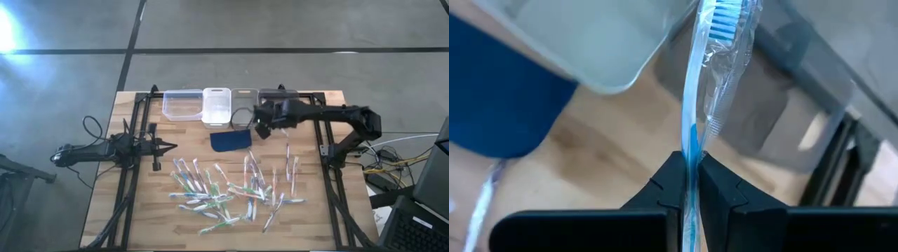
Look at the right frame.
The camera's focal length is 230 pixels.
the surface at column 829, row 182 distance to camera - 12.6 inches
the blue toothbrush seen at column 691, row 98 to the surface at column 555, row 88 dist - 6.6 inches
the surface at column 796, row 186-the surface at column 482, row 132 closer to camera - The surface at column 482, row 132
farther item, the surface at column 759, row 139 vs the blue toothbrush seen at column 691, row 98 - The surface at column 759, row 139
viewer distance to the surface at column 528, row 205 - 8.5 inches
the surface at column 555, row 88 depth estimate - 8.9 inches
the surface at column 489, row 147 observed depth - 8.0 inches
